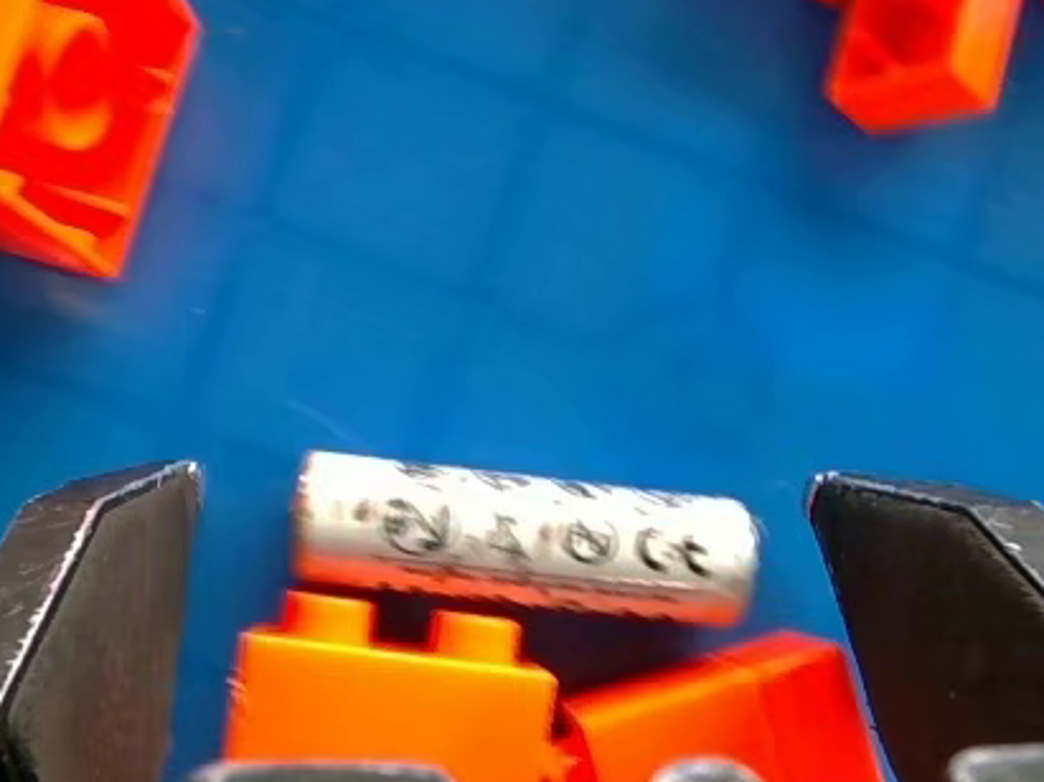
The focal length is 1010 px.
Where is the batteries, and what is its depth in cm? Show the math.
Position in the image: (527, 539)
Edges: (296, 515), (759, 564)
Size in pixels = sqrt((759 - 296)^2 + (564 - 515)^2) = 466 px
Physical size: about 4.9 cm
Depth = focal length * physical size / size in pixels = 1010 * 4.9 / 466 = 10.6 cm
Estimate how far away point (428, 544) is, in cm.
10.6
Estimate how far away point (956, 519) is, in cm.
7.9
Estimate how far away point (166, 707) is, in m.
0.092
